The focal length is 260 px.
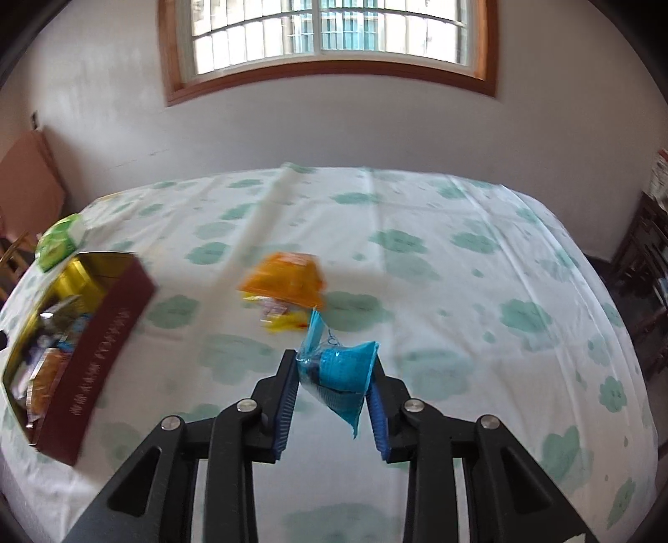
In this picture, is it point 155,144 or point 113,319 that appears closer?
point 113,319

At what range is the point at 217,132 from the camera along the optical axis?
3.041ft

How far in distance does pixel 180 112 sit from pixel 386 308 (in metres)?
1.273

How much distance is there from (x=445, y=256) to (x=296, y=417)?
0.788 feet

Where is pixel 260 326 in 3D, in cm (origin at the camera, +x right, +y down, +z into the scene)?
(-5.7, 3.1, 20.6)

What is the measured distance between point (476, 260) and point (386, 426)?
0.281 metres

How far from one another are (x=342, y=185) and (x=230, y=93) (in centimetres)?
89.9

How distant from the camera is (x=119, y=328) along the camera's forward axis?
17.7cm

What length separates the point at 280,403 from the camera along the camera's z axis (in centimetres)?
8.1

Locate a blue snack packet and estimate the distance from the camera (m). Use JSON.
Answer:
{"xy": [338, 371], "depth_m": 0.098}

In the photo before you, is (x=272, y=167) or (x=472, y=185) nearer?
(x=472, y=185)

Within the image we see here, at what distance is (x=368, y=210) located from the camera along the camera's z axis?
13.46 inches

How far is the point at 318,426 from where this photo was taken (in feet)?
0.504

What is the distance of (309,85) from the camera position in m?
0.792

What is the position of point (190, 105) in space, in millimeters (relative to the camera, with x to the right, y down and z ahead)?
(-629, -832, 819)

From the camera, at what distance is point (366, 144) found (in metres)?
0.972

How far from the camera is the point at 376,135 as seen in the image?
939 millimetres

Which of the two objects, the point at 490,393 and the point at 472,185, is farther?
the point at 472,185
